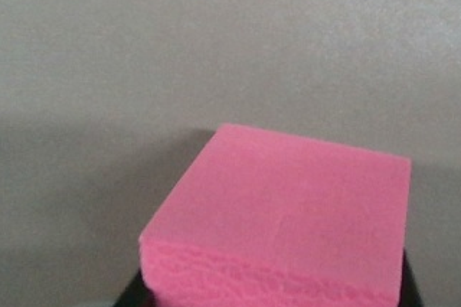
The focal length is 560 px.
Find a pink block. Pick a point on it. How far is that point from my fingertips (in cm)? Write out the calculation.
Where the fingertips would meet: at (279, 290), depth ≈ 16.4 cm
Pink block: at (272, 245), depth ≈ 12.7 cm
Ahead = object depth - fingertip depth = 12.7 - 16.4 = -3.7 cm
Right of the fingertips ≈ 0.1 cm
Down from the fingertips ≈ -2.4 cm
Total distance = √(ahead² + right² + down²) = √((-3.7)² + 0.1² + (-2.4)²) = 4.4 cm
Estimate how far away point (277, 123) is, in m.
0.20
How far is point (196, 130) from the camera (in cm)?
19.6
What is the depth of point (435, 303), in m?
0.21
